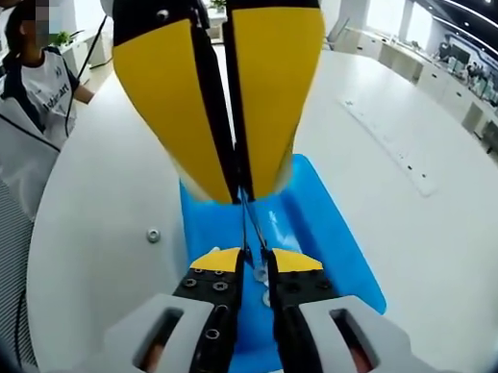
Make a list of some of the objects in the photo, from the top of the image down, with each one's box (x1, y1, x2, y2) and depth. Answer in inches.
1. white cabinet: [357, 33, 383, 61]; 99.2 in
2. white plastic strip: [340, 100, 437, 197]; 11.8 in
3. metal nut: [146, 228, 161, 243]; 6.9 in
4. metal nut: [253, 266, 268, 283]; 6.2 in

